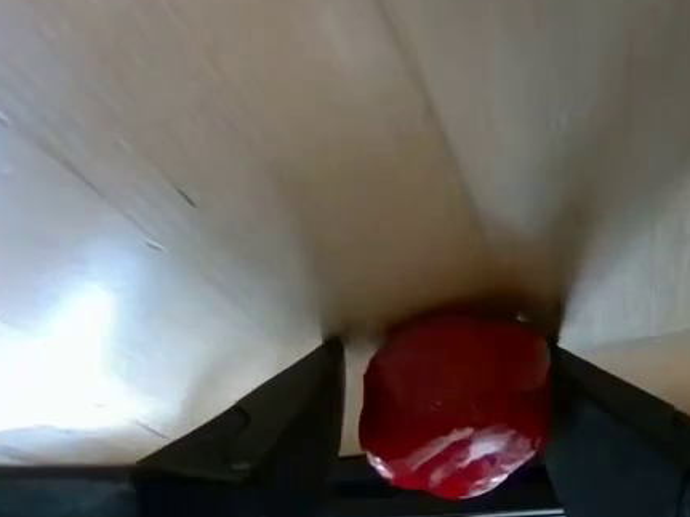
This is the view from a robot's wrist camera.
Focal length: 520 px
The red tomato at (x=453, y=418) is at a depth of 85 millimetres.
